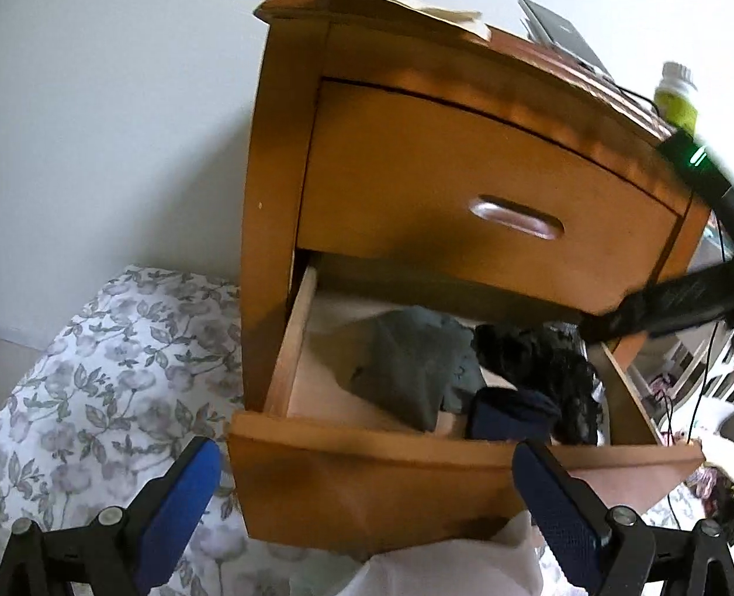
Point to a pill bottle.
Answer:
(676, 99)

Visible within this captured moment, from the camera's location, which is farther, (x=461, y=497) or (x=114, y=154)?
(x=114, y=154)

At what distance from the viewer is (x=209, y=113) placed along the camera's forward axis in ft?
1.876

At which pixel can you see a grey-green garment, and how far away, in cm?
(413, 364), 28.6 cm

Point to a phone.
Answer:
[559,31]

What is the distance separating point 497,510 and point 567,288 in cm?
23.4

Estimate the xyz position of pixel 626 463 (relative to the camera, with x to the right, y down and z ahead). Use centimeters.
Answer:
(17.2, 10.2, 17.1)

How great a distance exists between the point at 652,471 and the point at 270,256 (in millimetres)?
360

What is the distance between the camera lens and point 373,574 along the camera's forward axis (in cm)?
20.8

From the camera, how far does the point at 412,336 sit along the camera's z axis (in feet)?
1.043

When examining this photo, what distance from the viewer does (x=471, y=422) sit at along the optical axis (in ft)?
0.952

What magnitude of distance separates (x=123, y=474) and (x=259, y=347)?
0.823 ft

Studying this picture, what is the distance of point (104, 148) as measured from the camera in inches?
23.05

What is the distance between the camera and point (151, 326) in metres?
0.559

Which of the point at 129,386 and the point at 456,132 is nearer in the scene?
the point at 456,132

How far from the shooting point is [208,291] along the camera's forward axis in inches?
26.74

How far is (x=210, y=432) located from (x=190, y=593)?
21.8cm

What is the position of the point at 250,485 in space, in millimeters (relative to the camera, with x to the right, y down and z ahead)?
(-65, 101, 170)

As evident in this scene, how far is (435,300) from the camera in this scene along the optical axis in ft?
1.496

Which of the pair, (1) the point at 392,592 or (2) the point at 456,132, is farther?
(2) the point at 456,132
